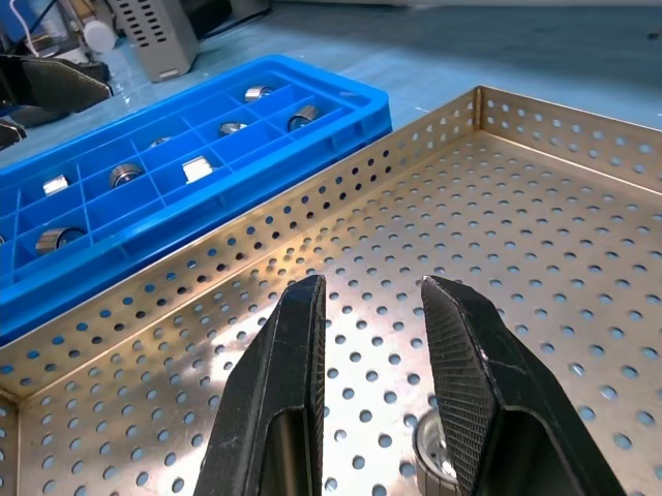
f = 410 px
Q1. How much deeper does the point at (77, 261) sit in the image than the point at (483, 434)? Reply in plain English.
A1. The camera's distance to the point at (77, 261) is greater than its distance to the point at (483, 434) by 7.3 inches.

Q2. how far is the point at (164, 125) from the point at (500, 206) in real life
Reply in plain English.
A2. Measured point to point, the point at (500, 206) and the point at (164, 125) are 14.0 inches apart.

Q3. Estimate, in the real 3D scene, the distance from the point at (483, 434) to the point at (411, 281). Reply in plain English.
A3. The actual distance between the point at (483, 434) and the point at (411, 281) is close to 7.2 inches.

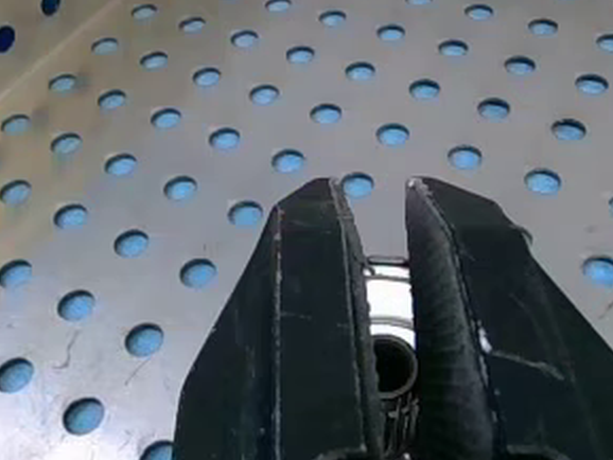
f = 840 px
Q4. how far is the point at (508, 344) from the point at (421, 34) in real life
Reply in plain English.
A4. Measured point to point, the point at (421, 34) and the point at (508, 344) are 4.7 inches apart.

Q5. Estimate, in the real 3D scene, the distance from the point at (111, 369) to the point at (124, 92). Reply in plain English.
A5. The actual distance between the point at (111, 369) and the point at (124, 92) is close to 2.6 inches.

